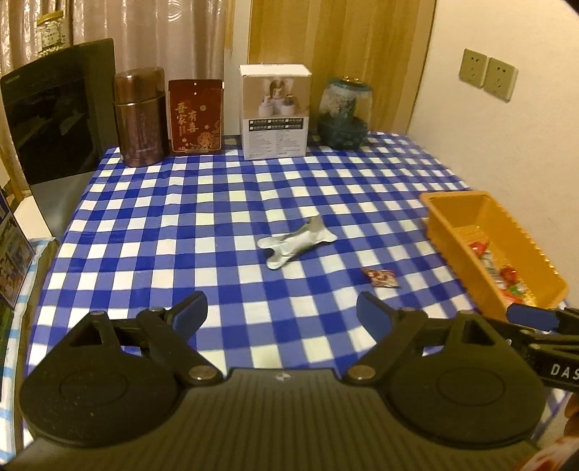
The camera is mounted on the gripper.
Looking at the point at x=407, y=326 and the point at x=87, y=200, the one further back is the point at x=87, y=200.
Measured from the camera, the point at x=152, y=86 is forty-two centimetres away.
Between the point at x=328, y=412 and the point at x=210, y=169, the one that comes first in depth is the point at x=328, y=412.
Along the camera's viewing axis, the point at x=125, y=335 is eight centimetres out.
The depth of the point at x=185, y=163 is fifty-one centimetres.
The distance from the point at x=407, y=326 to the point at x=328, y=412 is five centimetres.
